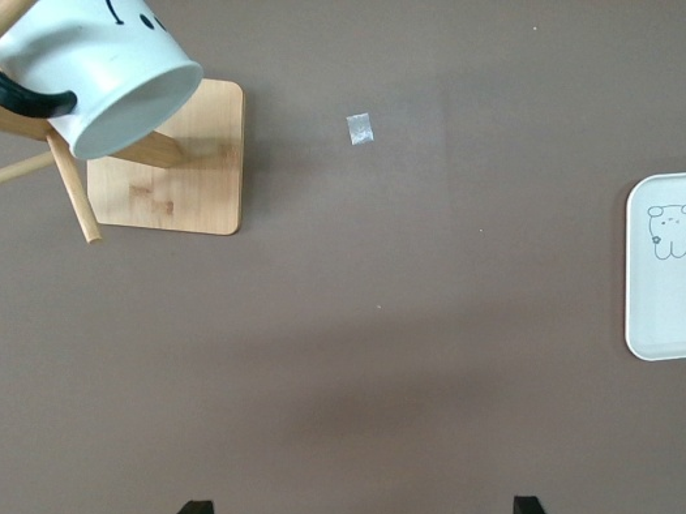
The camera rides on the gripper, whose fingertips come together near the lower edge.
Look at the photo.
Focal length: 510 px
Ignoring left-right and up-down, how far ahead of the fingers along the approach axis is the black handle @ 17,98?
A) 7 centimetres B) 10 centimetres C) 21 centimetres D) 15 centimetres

B) 10 centimetres

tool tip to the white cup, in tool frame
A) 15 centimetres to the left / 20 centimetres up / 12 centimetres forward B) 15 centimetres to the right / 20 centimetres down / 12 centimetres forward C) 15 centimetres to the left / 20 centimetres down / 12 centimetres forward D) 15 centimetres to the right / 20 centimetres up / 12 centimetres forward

A) 15 centimetres to the left / 20 centimetres up / 12 centimetres forward

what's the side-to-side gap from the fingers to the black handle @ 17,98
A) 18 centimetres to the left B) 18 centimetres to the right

A) 18 centimetres to the left

